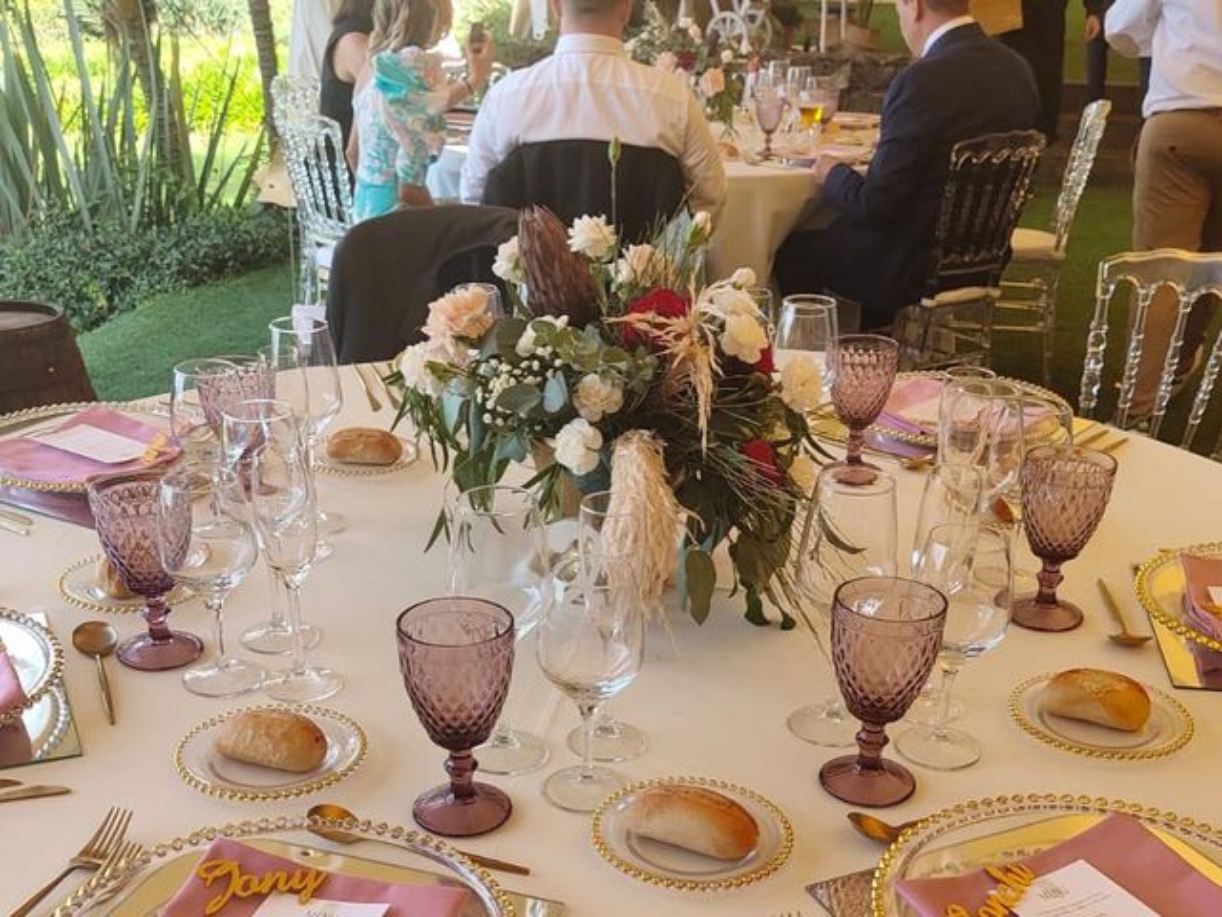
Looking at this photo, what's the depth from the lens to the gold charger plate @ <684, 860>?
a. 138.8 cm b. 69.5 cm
a
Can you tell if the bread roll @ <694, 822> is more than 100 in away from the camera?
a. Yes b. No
b
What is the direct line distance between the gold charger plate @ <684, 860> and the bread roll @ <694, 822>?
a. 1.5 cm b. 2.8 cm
b
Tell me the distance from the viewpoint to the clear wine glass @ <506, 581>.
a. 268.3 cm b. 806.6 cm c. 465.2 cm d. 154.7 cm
d
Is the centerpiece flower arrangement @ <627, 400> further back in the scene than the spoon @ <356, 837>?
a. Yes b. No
a
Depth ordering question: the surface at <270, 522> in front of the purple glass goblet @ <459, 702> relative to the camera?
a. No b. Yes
a
